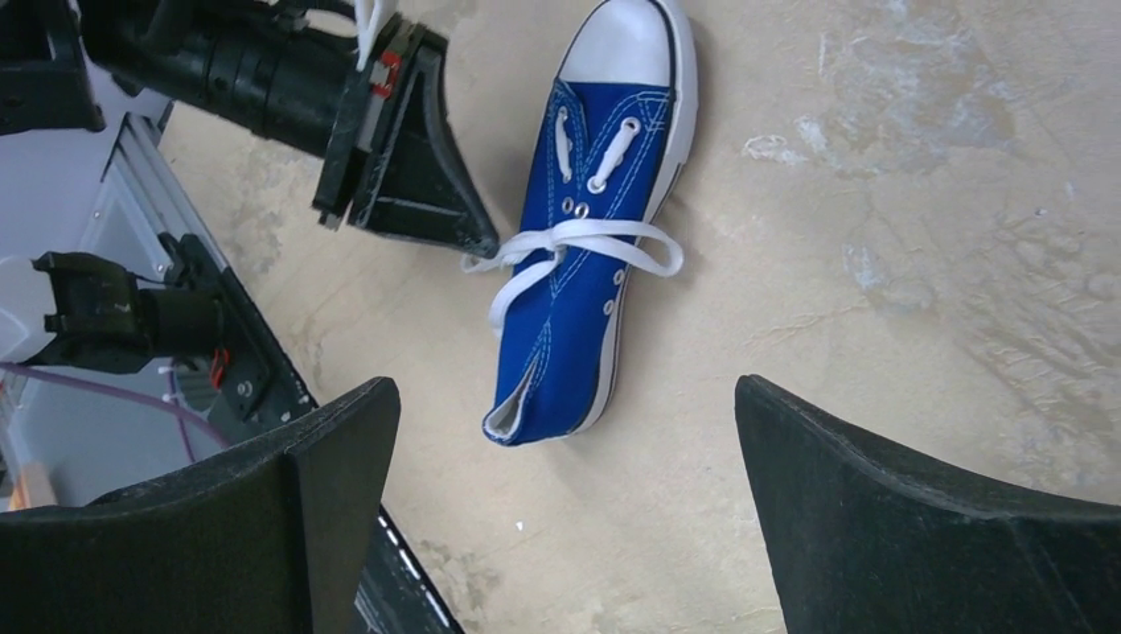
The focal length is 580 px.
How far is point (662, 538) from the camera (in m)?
0.33
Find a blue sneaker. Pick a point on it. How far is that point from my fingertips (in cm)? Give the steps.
Where the fingertips would meet: pixel (565, 385), depth: about 15.0 cm
Blue sneaker: pixel (620, 112), depth: about 29.1 cm
Ahead = object depth - fingertip depth = 29.1 - 15.0 = 14.1 cm
Right of the fingertips: about 2.7 cm
Down from the fingertips: about -12.4 cm
Total distance = sqrt(ahead^2 + right^2 + down^2) = sqrt(14.1^2 + 2.7^2 + (-12.4)^2) = 19.0 cm
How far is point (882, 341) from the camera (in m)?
0.27
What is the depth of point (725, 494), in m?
0.31
